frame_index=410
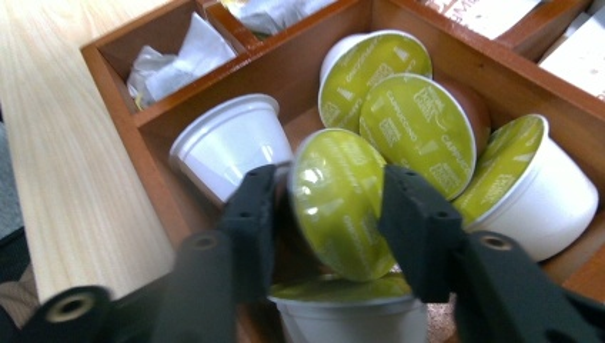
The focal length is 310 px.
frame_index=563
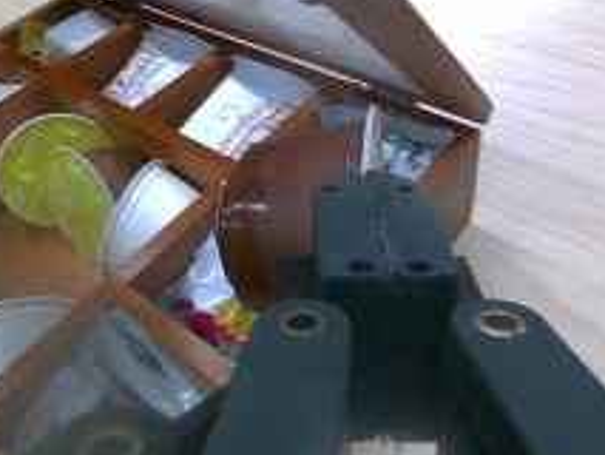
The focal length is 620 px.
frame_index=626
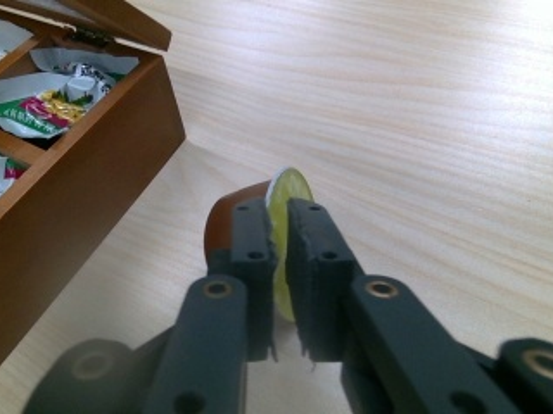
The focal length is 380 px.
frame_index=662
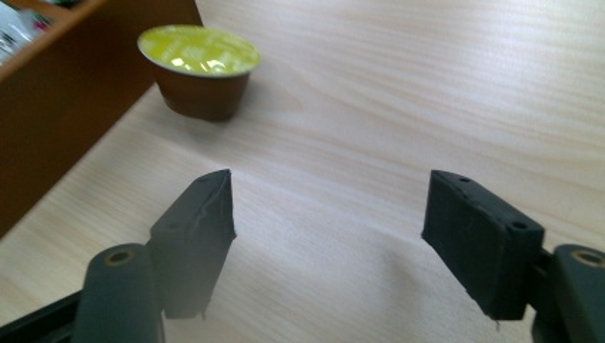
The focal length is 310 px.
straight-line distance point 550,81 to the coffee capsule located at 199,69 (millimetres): 183
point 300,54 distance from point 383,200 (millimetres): 103
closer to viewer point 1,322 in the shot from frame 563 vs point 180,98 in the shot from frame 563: point 1,322 in the shot from frame 563
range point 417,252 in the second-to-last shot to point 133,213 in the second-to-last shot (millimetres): 129
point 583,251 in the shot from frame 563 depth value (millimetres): 253
